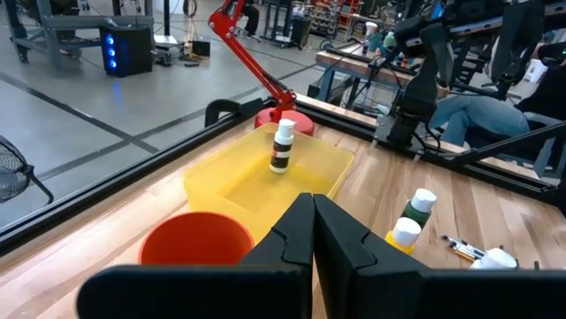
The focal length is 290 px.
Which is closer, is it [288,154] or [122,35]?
[288,154]

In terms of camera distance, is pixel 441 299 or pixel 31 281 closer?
pixel 441 299

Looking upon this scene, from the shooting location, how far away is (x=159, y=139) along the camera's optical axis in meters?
2.158

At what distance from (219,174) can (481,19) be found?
410mm

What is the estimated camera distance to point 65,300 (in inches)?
11.32

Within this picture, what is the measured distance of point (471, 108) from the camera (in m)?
2.071

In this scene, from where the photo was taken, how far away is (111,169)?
1.747 metres

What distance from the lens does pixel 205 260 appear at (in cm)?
27.3

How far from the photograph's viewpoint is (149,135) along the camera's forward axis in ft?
7.166

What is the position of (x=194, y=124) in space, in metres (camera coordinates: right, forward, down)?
(-0.782, 2.467, -0.325)

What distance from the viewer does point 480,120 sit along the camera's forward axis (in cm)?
201.6

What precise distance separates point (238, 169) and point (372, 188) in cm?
26.2

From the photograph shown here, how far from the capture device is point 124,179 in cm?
43.8

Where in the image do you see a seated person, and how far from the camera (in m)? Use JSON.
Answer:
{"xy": [492, 116], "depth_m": 1.962}

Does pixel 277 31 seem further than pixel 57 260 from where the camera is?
Yes

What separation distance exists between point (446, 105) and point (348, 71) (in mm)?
1016

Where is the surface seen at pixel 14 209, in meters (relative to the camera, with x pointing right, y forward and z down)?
(-1.294, 1.359, 0.226)

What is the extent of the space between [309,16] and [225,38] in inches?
184.23
